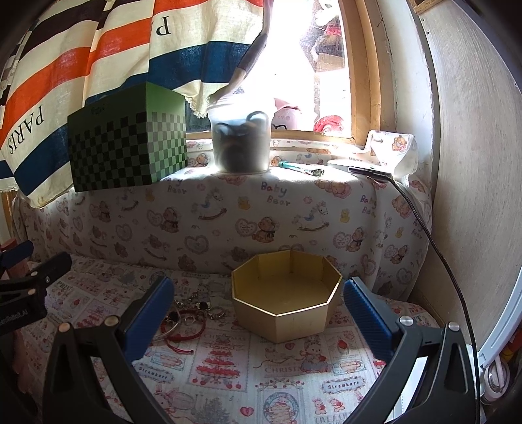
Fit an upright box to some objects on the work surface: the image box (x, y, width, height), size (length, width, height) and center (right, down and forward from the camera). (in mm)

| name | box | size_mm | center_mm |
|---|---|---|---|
| gold octagonal box | [232, 250, 110, 93] | [123, 122, 49] | [30, 89, 216] |

